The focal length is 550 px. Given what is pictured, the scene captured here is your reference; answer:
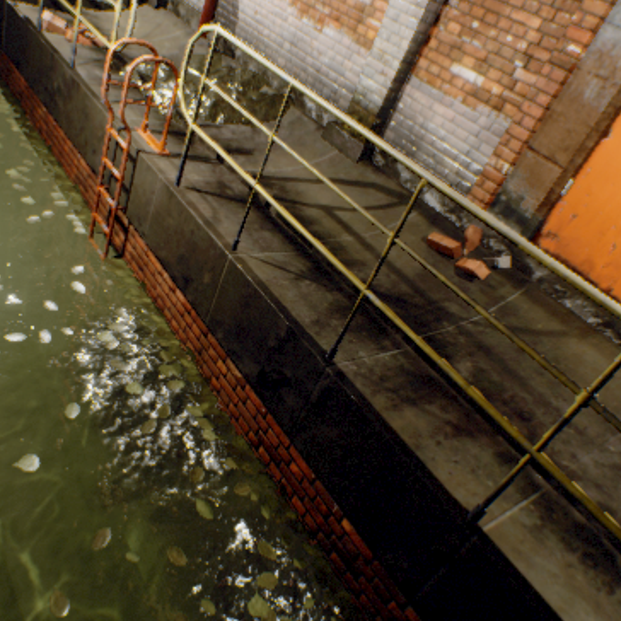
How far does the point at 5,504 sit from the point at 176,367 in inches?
155

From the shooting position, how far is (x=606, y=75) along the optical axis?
4223 millimetres

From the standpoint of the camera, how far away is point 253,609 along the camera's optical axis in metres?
3.29

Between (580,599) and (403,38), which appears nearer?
(580,599)

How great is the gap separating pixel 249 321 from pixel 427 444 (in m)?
1.54

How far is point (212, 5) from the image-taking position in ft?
25.0

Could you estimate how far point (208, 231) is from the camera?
431 centimetres

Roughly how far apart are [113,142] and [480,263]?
371 cm

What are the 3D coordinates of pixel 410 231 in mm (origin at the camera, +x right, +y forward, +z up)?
(903, 5138, 731)

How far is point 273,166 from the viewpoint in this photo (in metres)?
5.63

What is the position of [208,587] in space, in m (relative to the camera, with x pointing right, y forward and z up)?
(-0.97, 5.04, -2.61)

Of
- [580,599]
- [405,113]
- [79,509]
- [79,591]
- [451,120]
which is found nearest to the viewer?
[580,599]

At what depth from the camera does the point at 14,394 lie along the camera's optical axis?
781cm

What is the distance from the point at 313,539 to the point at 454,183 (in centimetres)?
345

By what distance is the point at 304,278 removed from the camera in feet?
14.0

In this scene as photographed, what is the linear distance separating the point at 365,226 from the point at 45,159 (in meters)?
4.35

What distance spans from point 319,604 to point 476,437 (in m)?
1.67

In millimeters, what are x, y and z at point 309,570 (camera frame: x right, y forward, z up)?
(-19, 3916, -1878)

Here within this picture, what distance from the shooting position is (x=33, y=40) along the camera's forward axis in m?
6.82

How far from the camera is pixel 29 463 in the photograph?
3453 mm

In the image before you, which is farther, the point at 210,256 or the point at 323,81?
the point at 323,81

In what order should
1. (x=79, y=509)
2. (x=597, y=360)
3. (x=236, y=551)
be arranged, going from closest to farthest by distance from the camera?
(x=597, y=360) < (x=236, y=551) < (x=79, y=509)
